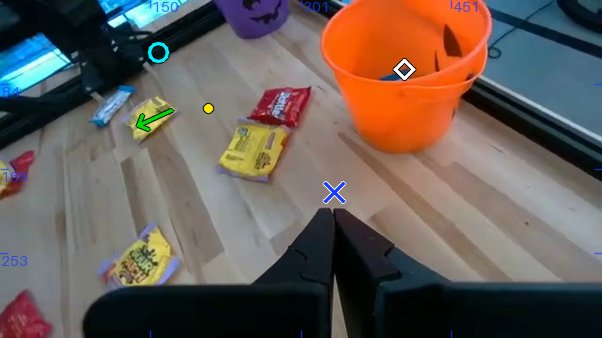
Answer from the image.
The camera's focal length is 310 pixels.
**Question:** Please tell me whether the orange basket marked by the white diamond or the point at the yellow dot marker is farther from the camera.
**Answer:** the point at the yellow dot marker

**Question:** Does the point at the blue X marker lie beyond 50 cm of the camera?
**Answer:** no

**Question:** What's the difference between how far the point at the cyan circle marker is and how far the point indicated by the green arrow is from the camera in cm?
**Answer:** 12.2 cm

